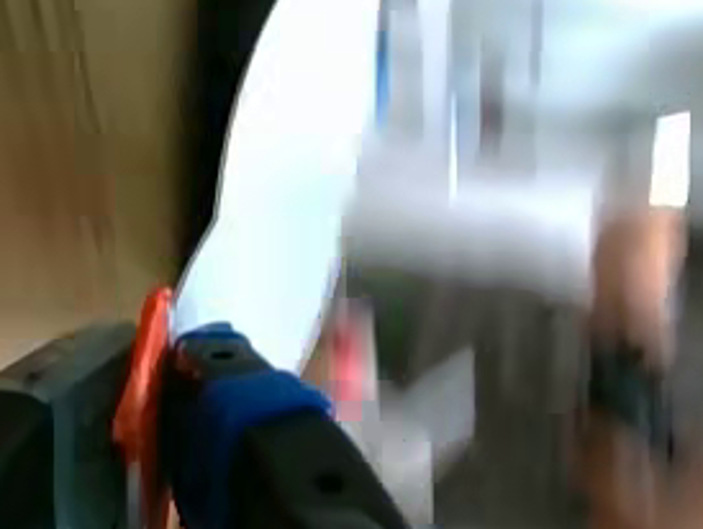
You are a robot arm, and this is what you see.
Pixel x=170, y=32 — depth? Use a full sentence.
In camera coordinates, pixel x=170, y=32 has a depth of 5 in.
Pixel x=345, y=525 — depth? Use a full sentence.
In camera coordinates, pixel x=345, y=525 has a depth of 3 in.
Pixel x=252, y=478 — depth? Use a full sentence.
In camera coordinates, pixel x=252, y=478 has a depth of 4 in.
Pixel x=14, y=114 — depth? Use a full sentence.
In camera coordinates, pixel x=14, y=114 has a depth of 5 in.
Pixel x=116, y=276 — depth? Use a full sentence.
In camera coordinates, pixel x=116, y=276 has a depth of 6 in.
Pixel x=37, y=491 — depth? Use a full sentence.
In camera coordinates, pixel x=37, y=491 has a depth of 3 in.
